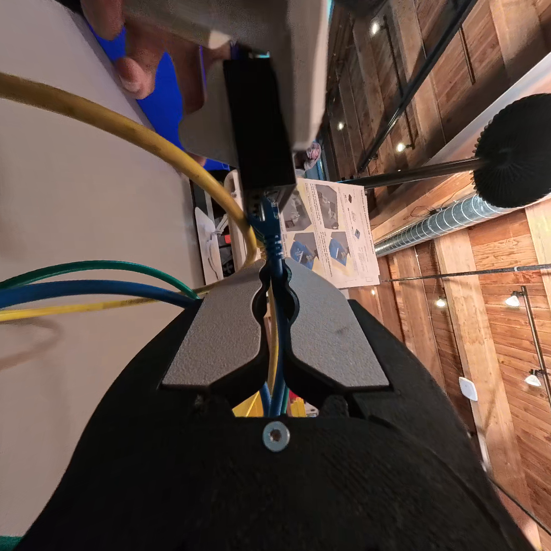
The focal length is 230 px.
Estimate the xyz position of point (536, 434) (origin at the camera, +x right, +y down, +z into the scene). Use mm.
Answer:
(3013, 1838, 2665)

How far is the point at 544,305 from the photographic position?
2361 millimetres

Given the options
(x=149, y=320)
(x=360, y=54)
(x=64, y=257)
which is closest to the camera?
(x=64, y=257)

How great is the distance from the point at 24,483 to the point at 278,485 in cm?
19.9

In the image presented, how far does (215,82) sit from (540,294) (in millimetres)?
3581

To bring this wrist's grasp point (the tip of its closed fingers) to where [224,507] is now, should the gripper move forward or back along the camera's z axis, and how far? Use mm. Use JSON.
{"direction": "back", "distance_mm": 104}

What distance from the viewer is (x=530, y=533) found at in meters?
2.83

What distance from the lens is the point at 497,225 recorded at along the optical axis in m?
2.69

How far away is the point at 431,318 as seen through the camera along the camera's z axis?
4232mm

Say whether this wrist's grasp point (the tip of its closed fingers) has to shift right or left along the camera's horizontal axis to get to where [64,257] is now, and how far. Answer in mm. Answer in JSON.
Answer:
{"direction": "left", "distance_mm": 175}

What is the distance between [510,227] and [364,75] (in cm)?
408.0

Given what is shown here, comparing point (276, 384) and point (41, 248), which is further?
point (41, 248)

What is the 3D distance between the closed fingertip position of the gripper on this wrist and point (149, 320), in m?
0.23

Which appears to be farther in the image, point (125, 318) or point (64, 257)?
point (125, 318)

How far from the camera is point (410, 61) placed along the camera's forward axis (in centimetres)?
330.6

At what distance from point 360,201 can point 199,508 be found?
77.5 centimetres

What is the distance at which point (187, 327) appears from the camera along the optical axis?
0.08 meters

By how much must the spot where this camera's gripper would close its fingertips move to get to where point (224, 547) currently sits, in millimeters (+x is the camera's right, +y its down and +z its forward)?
(-8, 52, -108)

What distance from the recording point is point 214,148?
12.6cm

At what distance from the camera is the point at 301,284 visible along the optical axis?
104 mm

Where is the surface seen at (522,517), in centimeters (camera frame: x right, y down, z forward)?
(304.2, 298.9, 285.1)

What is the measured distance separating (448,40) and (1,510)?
3995 mm

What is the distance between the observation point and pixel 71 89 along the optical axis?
231 millimetres

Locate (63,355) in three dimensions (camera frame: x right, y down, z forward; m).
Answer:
(-0.162, 0.061, 0.176)

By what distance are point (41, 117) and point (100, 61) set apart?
0.17 m

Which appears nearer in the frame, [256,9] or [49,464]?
[256,9]

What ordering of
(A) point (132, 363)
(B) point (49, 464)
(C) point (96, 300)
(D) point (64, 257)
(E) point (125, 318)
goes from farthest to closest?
(E) point (125, 318)
(C) point (96, 300)
(D) point (64, 257)
(B) point (49, 464)
(A) point (132, 363)
